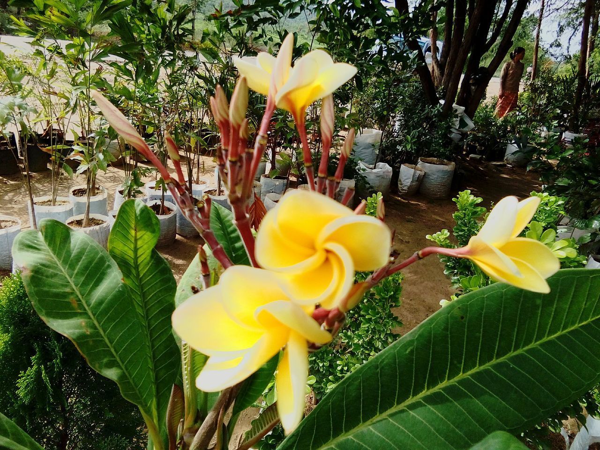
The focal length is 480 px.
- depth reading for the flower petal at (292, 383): 251 millimetres
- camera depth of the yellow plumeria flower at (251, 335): 274 millimetres
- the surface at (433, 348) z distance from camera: 401 millimetres
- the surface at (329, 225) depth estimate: 241 millimetres
